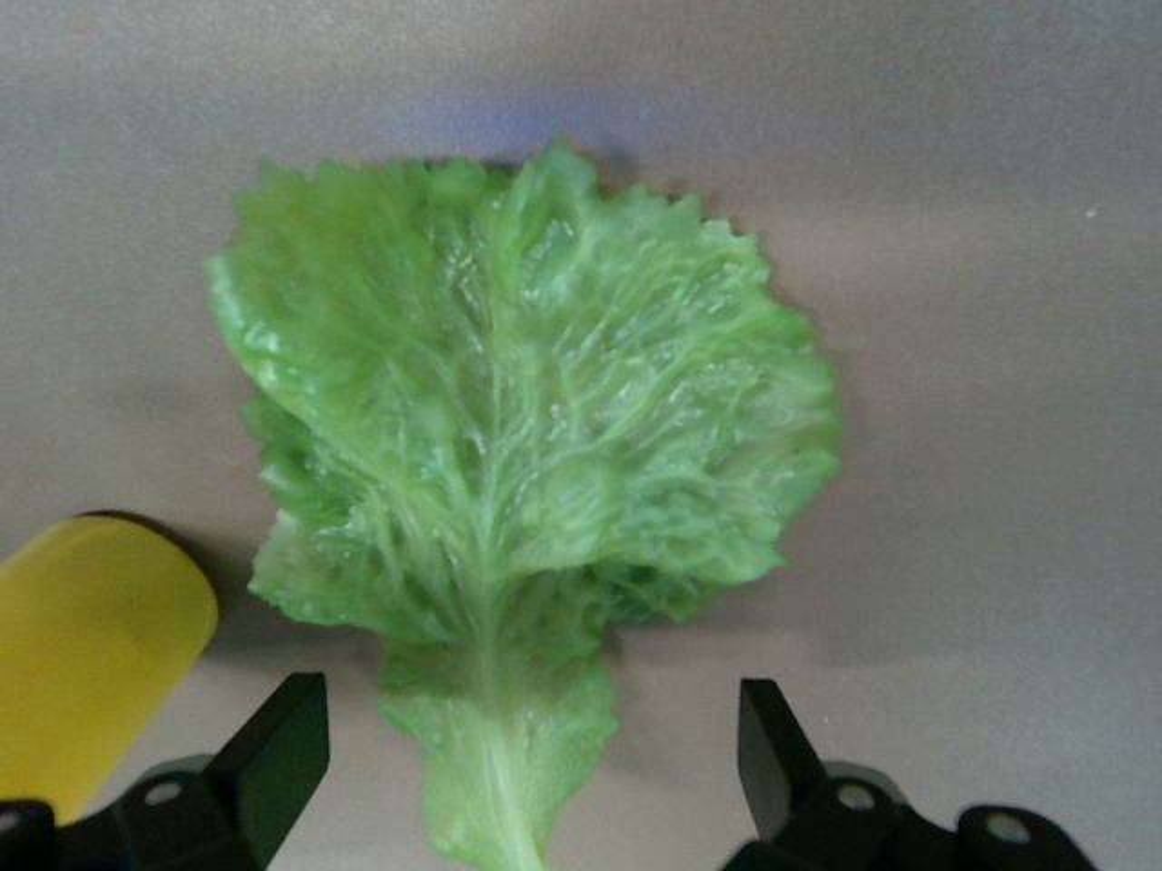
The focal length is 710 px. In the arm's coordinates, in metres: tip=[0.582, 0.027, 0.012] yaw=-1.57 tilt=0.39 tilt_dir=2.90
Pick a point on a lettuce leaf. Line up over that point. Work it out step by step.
Lettuce leaf: pixel (541, 416)
Going straight down, the gripper lands at: (539, 694)
Offset right in the picture ≈ 0.003 m
Offset up in the picture ≈ 0.072 m
Picture right, in the arm's axes = (cos(yaw), sin(yaw)) = (cos(-1.57), sin(-1.57)) = (0.001, -1.000)
Picture up, in the arm's axes = (-sin(yaw), cos(yaw)) = (1.000, 0.001)
Move = offset right × picture right + offset up × picture up = 0.003 × (0.001, -1.000) + 0.072 × (1.000, 0.001) = (0.072, -0.003) m
Goal = tip + move = (0.582, 0.027) + (0.072, -0.003) = (0.654, 0.024) m
Distance to move = √(0.072² + (-0.003)²) = 0.072 m
Already lined up (within 0.02 m)? 0.072 ≥ 0.02, so no
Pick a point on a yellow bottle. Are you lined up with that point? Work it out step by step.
Yellow bottle: pixel (106, 606)
Going straight down, the gripper lands at: (539, 694)
Offset right in the picture ≈ -0.094 m
Offset up in the picture ≈ 0.026 m
Picture right, in the arm's axes = (cos(yaw), sin(yaw)) = (cos(-1.57), sin(-1.57)) = (0.001, -1.000)
Picture up, in the arm's axes = (-sin(yaw), cos(yaw)) = (1.000, 0.001)
Move = offset right × picture right + offset up × picture up = -0.094 × (0.001, -1.000) + 0.026 × (1.000, 0.001) = (0.026, 0.094) m
Goal = tip + move = (0.582, 0.027) + (0.026, 0.094) = (0.608, 0.121) m
Distance to move = √(0.026² + 0.094²) = 0.098 m
Lined up (within 0.02 m)? 0.098 ≥ 0.02, so no
